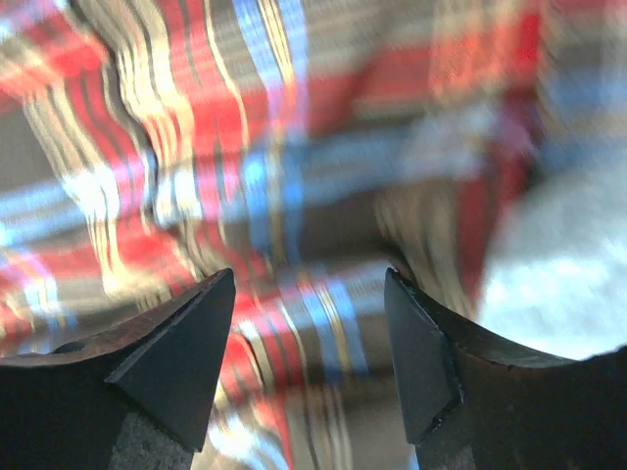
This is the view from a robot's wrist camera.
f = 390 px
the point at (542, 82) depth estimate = 0.124 m
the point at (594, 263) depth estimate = 0.150 m
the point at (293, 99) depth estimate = 0.139 m
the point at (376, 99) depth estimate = 0.135 m
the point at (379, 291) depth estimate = 0.172 m
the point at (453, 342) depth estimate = 0.080 m
